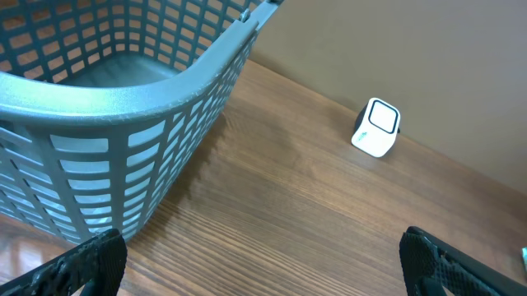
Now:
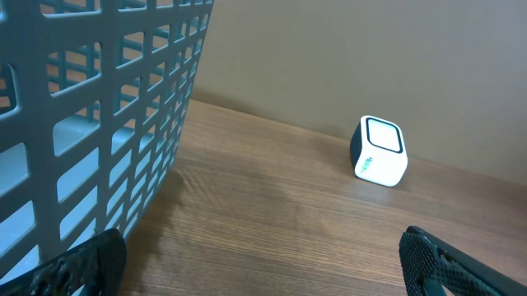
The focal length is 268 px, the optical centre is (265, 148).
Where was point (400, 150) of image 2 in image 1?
[392, 132]
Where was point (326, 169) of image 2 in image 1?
[330, 133]
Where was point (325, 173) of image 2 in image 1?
[328, 136]
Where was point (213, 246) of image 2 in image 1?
[239, 165]
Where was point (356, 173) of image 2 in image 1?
[352, 141]
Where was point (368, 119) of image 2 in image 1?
[375, 101]
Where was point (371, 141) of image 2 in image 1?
[371, 119]
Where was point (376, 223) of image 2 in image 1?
[351, 178]
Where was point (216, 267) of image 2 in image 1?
[239, 177]
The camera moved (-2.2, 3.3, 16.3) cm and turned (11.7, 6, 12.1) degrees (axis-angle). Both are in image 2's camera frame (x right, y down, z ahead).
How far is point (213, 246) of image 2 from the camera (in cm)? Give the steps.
In image 1: (239, 165)
Lens distortion: small
Corrected for the turn = (239, 165) rotated by (-11.7, -6, -12.1) degrees = (219, 230)
Parallax in y = 230 - 246 = -16 px
Pixels from centre = 230 - 148 = 82 px
Depth = (focal length * move down - pixels from centre * move ahead) / parallax = (268 * 3.3 - 82 * 16.3) / (-16) = (884.4 - 1336.6) / (-16) = -452.2 / (-16) = 28.3 cm
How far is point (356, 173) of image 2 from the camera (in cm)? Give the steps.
In image 1: (352, 141)
Lens distortion: small
Corrected for the turn = (352, 141) rotated by (-11.7, -6, -12.1) degrees = (325, 180)
Parallax in x = 325 - 356 = -31 px
Pixels from centre = 325 - 265 = 60 px
Depth = (focal length * move right - pixels from centre * move ahead) / parallax = (268 * (-2.2) - 60 * 16.3) / (-31) = (-589.6 - 978) / (-31) = -1567.6 / (-31) = 50.6 cm
